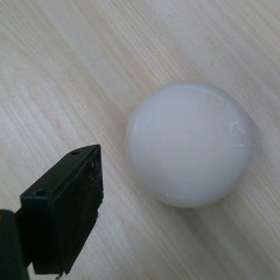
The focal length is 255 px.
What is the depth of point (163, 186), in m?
0.124
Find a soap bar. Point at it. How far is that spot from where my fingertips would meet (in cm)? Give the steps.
Where the fingertips would meet: pixel (192, 154), depth ≈ 11.2 cm
Soap bar: pixel (190, 152), depth ≈ 12.1 cm
Ahead = object depth - fingertip depth = 12.1 - 11.2 = 0.9 cm
Right of the fingertips ≈ 0.0 cm
Down from the fingertips ≈ -0.1 cm
Straight-line distance = √(ahead² + right² + down²) = √(0.9² + 0.0² + (-0.1)²) = 0.9 cm
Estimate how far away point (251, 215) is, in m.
0.157
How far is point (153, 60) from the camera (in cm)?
16.4
